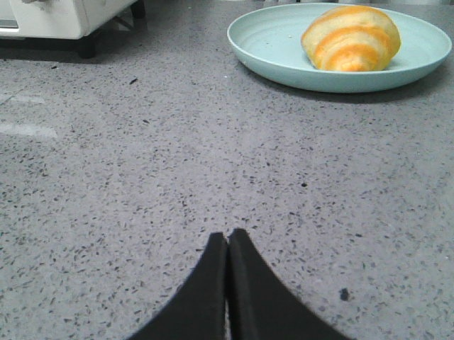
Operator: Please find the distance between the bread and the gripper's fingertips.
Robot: Roughly 23.6 cm.
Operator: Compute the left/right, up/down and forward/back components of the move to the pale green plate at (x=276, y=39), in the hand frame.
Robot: The pale green plate is 5.6 cm right, 6.3 cm up and 31.2 cm forward.
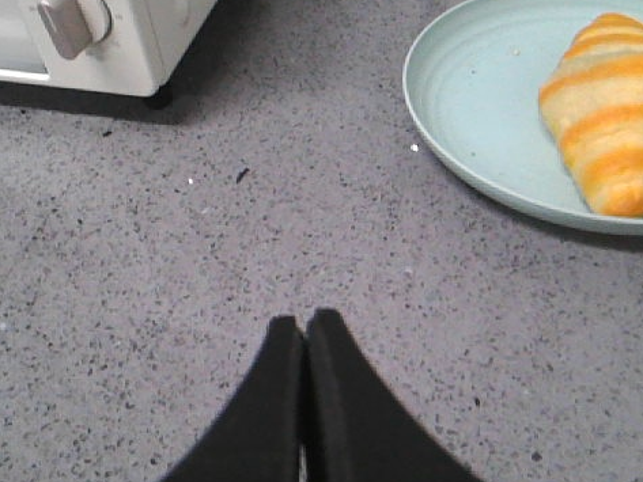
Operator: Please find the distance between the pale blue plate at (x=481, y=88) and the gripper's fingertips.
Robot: Roughly 29.9 cm.
